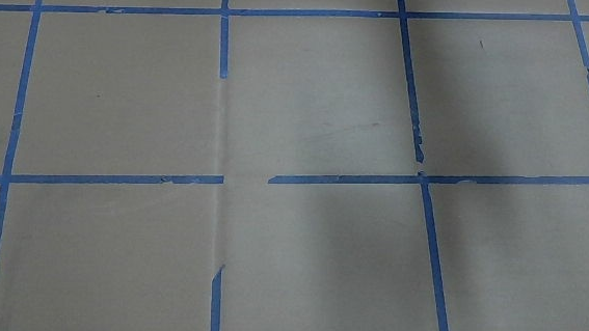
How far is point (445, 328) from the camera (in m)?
0.78
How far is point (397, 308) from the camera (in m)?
0.79
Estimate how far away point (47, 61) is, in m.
0.92
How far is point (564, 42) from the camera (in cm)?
97.4
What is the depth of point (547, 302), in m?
0.80
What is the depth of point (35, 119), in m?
0.88
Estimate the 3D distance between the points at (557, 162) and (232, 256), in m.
0.41
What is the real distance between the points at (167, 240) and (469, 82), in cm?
42.9
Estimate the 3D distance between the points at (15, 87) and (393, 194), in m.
0.48
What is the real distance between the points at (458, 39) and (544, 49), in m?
0.12
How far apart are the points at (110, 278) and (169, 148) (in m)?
0.16
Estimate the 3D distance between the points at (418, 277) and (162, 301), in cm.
28.2
